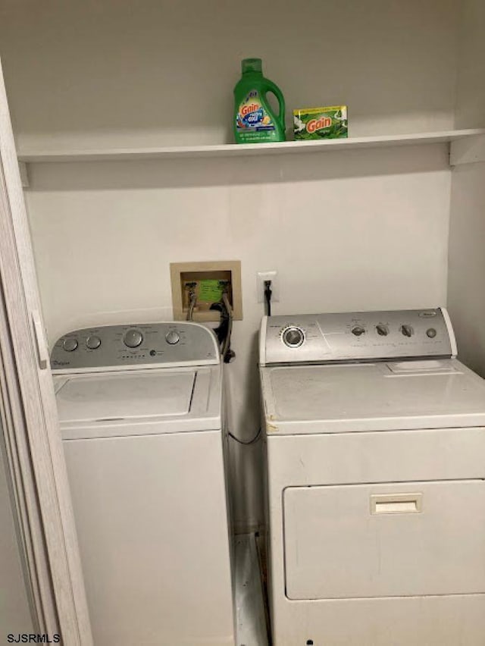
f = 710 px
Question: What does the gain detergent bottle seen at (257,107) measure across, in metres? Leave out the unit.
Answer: 0.157

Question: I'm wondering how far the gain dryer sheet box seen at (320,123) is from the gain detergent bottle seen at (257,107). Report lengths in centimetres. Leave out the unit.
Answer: 20.6

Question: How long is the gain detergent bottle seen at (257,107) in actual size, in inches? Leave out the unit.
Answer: 10.4

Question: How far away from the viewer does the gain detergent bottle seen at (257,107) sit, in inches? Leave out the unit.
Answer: 86.8

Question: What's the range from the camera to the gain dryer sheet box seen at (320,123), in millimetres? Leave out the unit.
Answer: 2229

